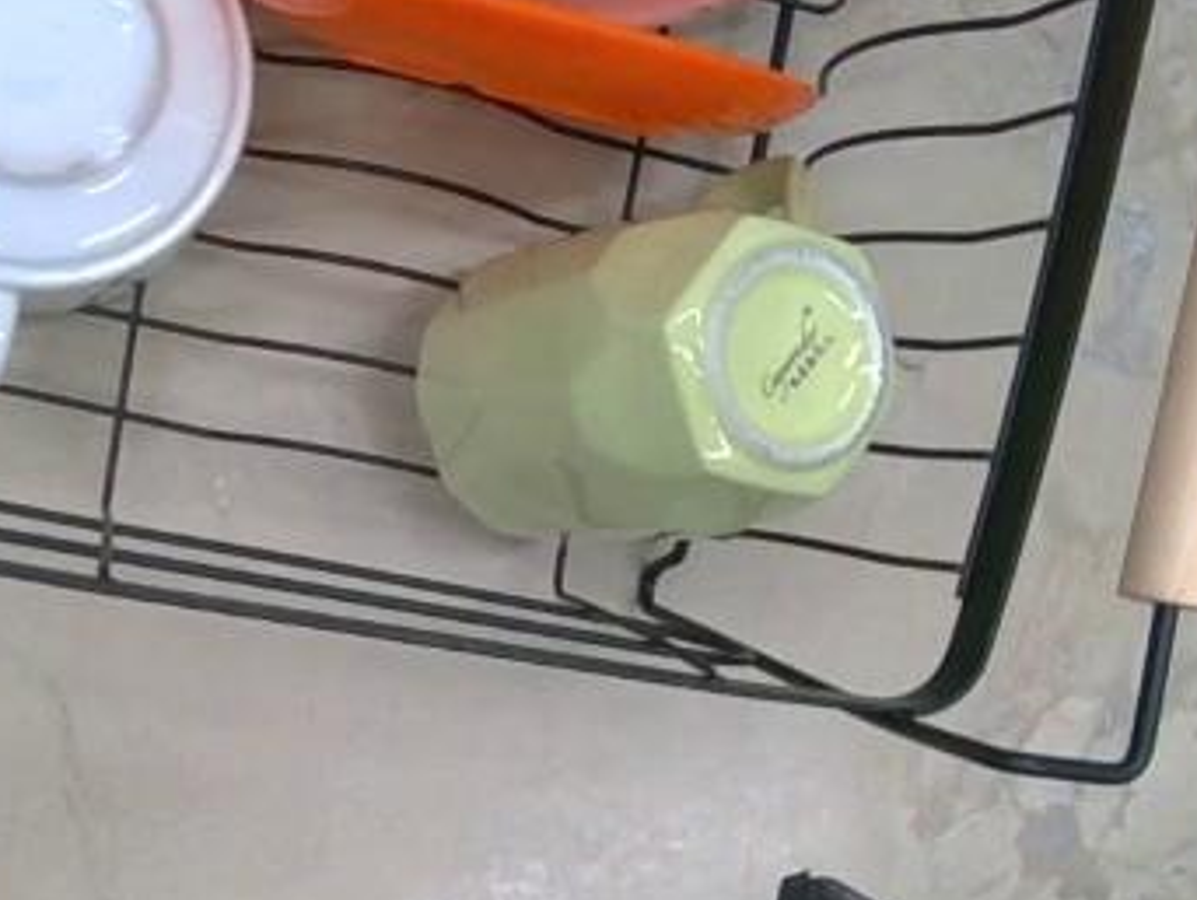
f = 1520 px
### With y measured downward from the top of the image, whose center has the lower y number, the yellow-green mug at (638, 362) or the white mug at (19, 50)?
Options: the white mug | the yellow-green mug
the white mug

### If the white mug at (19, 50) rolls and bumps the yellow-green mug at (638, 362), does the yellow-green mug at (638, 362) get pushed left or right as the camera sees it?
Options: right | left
right

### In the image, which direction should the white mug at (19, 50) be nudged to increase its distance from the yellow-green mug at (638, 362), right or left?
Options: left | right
left

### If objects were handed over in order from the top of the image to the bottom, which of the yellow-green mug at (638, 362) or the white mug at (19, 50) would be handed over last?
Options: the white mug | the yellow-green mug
the yellow-green mug

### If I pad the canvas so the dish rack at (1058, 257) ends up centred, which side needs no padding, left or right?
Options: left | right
left

